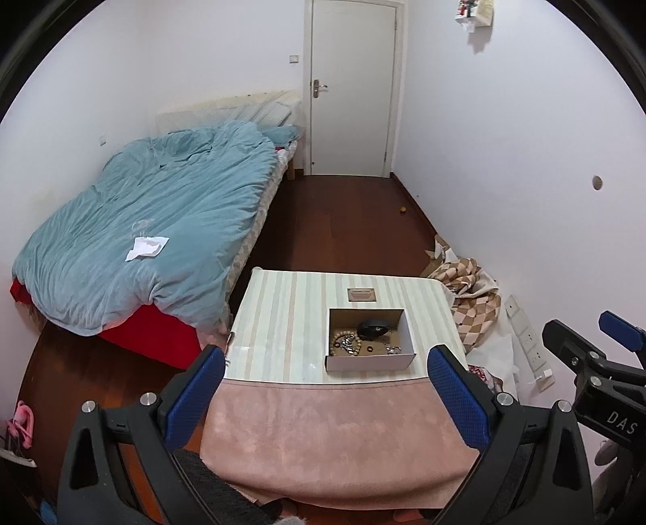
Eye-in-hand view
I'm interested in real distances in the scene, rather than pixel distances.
[INFO] est. distance pixel 261,463 to pixel 172,104: 2.919 m
[INFO] depth order pixel 254,390 vs pixel 512,140 - farther: pixel 512,140
[INFO] pixel 172,104 compared to pixel 261,463, nearer: pixel 261,463
[INFO] line length pixel 512,140 to pixel 496,400: 1.177 m
[INFO] pixel 235,175 range from camera: 0.971 m
[INFO] depth reading for pixel 227,412: 0.413 m
